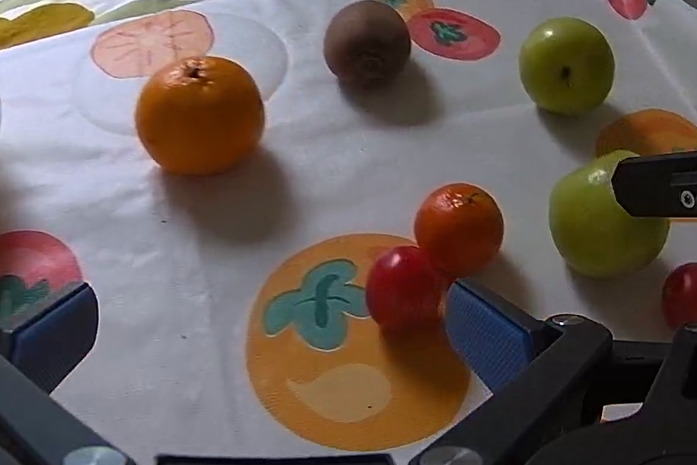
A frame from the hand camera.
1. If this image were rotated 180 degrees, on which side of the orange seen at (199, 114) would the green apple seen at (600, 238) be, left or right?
left
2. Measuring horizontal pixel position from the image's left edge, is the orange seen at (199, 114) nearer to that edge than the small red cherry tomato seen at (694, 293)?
yes
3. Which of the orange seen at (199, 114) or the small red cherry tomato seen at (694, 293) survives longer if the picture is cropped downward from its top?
the small red cherry tomato
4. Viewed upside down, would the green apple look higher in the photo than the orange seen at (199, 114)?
yes
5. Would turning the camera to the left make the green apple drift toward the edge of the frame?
yes
